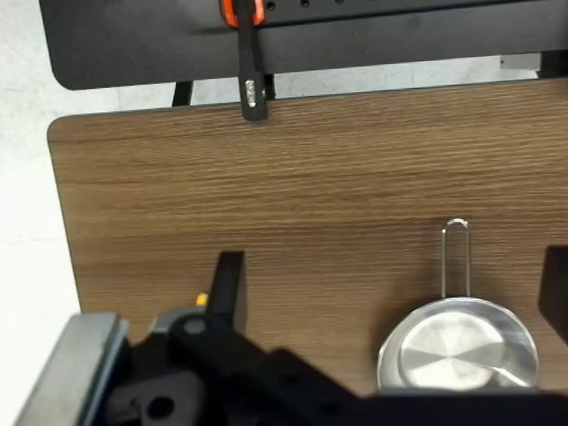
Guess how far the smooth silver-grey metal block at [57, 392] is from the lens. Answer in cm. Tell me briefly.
Close to 9.6 cm.
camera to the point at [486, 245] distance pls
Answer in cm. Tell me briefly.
Looks like 45.7 cm.
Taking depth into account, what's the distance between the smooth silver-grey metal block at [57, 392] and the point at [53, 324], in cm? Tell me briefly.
roughly 133.9 cm
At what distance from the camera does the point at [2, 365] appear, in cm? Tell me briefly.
Roughly 135.9 cm.
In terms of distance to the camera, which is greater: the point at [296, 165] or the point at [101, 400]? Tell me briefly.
I'd go with the point at [296, 165].
